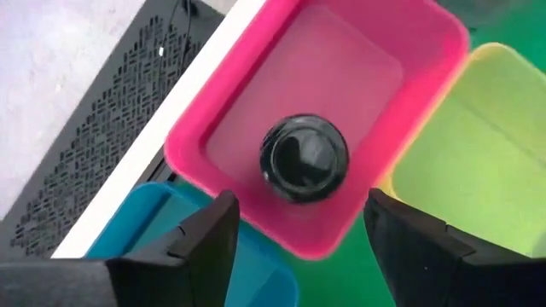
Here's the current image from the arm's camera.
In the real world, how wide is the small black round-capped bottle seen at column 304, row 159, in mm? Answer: About 43 millimeters across.
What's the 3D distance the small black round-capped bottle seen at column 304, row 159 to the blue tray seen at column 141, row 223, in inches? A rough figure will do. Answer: About 6 inches apart.
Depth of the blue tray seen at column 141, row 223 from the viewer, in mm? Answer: Its depth is about 223 millimeters.
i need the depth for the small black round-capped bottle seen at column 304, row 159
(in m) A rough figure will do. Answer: 0.13 meters or so.
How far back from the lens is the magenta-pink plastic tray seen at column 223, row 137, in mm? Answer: 236 millimeters.
